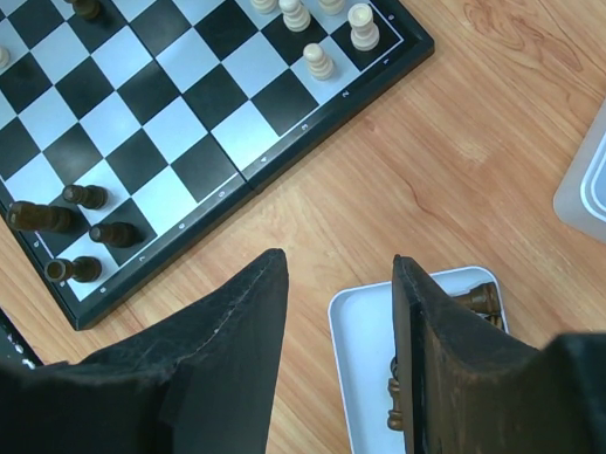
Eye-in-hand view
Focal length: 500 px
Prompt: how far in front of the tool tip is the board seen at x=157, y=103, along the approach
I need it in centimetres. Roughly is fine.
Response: The board seen at x=157, y=103: 17 cm.

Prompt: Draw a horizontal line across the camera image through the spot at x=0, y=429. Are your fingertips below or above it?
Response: The fingertips appear above the spot at x=0, y=429 in the camera image.

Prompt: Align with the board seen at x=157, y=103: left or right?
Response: Looks like left.

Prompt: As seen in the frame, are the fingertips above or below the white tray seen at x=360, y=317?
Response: The fingertips appear above the white tray seen at x=360, y=317 in the frame.

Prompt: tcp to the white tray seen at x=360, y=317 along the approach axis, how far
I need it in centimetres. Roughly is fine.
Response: Roughly 6 cm.

